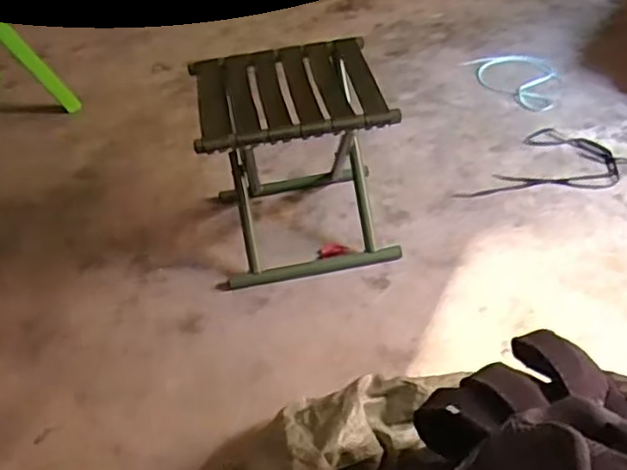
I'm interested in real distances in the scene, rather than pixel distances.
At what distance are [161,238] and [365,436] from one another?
670mm

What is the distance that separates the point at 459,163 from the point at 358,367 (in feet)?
1.775

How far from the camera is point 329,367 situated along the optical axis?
1015 millimetres

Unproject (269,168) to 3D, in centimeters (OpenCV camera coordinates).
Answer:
(-9.3, -14.0, 139.1)

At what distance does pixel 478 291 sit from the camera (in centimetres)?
107.5

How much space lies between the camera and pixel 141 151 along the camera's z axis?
147.5 cm

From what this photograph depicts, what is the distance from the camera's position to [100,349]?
3.569ft

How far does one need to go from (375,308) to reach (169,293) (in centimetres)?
37.5

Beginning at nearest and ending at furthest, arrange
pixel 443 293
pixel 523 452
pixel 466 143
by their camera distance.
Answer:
pixel 523 452
pixel 443 293
pixel 466 143

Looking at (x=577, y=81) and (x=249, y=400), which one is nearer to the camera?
(x=249, y=400)

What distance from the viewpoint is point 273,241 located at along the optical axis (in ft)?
3.995

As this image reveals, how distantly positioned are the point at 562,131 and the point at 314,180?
0.549 m

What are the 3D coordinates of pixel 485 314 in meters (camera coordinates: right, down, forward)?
(0.267, 0.124, 1.031)

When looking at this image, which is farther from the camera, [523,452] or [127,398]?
[127,398]

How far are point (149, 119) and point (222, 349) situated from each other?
778mm

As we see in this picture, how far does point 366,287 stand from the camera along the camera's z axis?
44.06 inches

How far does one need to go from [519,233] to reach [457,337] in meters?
0.299

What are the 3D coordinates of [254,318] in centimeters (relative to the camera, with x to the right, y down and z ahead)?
(-9.7, 13.9, 109.9)

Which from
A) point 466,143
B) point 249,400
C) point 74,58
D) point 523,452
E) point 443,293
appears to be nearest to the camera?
point 523,452

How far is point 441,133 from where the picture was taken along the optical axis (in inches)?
56.68

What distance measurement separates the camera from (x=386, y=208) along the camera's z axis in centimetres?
125.6

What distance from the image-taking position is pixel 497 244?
3.872ft

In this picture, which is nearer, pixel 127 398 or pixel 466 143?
pixel 127 398
